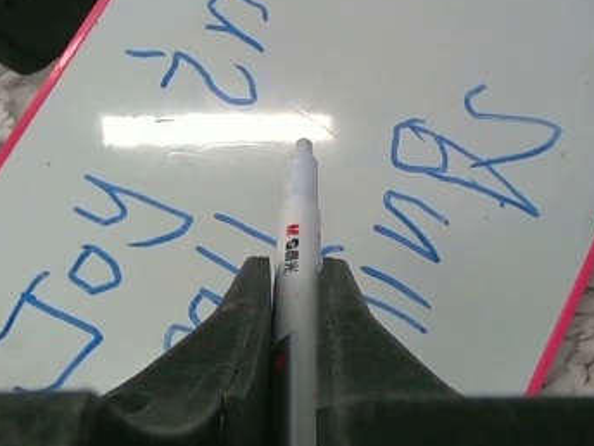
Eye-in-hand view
From the camera, how far is point (x=240, y=82)? Answer in centimeters.
Answer: approx. 36.1 centimeters
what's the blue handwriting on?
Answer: a white board
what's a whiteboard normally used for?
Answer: it's used for writing or drawing things that can be wiped off later.
Give the depth of the white marker pen at (x=296, y=220) relative to the camera. Answer in centimeters.
Answer: approx. 15.5 centimeters
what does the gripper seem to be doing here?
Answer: it seems to be holding a pen over a whiteboard with writing on it.
